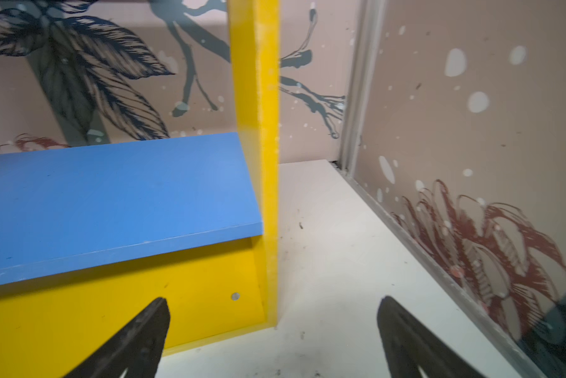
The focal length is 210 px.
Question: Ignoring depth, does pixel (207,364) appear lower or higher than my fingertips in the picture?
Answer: lower

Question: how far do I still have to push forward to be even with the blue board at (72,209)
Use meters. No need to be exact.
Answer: 0.09

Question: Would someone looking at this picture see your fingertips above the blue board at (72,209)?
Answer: no

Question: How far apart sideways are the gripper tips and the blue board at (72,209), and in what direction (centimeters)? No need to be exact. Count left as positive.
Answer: 16

